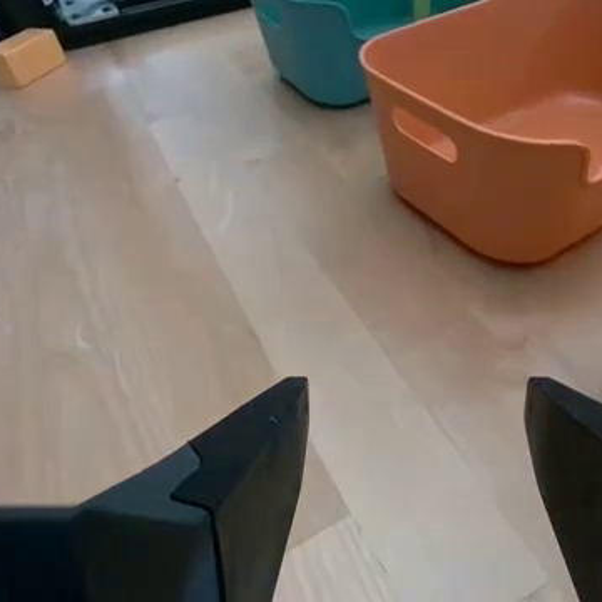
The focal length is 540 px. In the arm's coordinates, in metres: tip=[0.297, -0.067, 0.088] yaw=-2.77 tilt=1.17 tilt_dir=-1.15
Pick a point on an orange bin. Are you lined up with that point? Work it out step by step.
Orange bin: pixel (554, 109)
Going straight down, the gripper lands at: (436, 574)
Error right in the picture ≈ 0.111 m
Error up in the picture ≈ 0.300 m
Picture right, in the arm's axes = (cos(yaw), sin(yaw)) = (cos(-2.77), sin(-2.77)) = (-0.932, -0.363)
Picture up, in the arm's axes = (-sin(yaw), cos(yaw)) = (0.363, -0.932)
Move = error right × picture right + error up × picture up = 0.111 × (-0.932, -0.363) + 0.300 × (0.363, -0.932) = (0.005, -0.320) m
New position = tip + move = (0.297, -0.067) + (0.005, -0.320) = (0.302, -0.387) m
Length of the move = √(0.005² + (-0.320)²) = 0.320 m
Lined up (within 0.02 m)? 0.320 ≥ 0.02, so no
